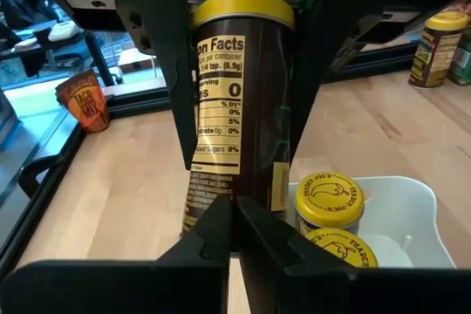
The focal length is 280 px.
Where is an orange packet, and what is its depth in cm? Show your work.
Pixel: (79, 91)
Opposite edges: (73, 77), (96, 131)
Apparent span = sqrt((96 - 73)^2 + (131 - 77)^2) = 59 px
Actual span: about 11.3 cm
Depth = focal length * actual span / apparent span = 280 * 11.3 / 59 = 53.6 cm
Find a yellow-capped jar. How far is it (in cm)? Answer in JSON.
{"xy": [330, 195], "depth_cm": 21.4}
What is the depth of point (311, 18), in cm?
11.5
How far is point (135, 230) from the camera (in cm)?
37.2
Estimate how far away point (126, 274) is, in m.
0.035
